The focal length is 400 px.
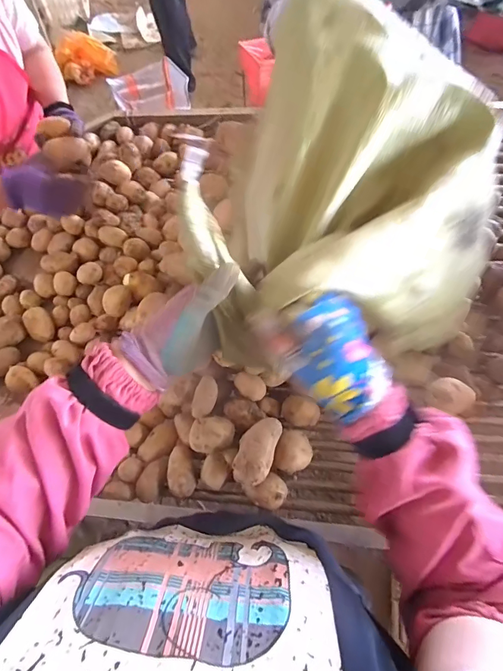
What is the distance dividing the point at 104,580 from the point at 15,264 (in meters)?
0.93

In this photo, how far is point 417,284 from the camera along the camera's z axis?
0.45 meters

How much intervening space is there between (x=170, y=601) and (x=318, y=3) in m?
0.64

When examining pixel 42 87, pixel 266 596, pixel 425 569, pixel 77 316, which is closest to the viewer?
pixel 266 596

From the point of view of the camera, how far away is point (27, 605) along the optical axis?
275 millimetres

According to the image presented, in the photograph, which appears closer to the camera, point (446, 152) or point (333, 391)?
point (333, 391)

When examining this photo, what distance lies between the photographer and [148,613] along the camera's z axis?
269 mm

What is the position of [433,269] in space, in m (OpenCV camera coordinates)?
(0.205, -0.074, 0.455)

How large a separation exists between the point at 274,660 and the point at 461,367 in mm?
617

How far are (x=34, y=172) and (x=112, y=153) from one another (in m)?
0.33

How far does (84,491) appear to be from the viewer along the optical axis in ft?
1.21

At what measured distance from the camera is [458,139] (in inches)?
18.40

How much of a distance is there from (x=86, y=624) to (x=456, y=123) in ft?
1.94

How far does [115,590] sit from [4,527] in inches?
4.54

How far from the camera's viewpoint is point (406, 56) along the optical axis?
0.47m

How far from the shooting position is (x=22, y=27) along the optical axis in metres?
0.89

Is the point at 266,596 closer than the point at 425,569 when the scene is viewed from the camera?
Yes

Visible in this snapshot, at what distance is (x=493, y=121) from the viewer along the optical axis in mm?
450

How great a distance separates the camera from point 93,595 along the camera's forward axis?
281 millimetres

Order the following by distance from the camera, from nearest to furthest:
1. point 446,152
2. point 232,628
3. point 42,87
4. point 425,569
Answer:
1. point 232,628
2. point 425,569
3. point 446,152
4. point 42,87

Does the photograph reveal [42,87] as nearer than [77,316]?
No

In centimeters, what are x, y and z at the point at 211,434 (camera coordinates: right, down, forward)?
(-6.4, 16.0, 65.0)

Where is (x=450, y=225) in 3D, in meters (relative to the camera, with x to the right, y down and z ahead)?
(0.221, -0.123, 0.448)
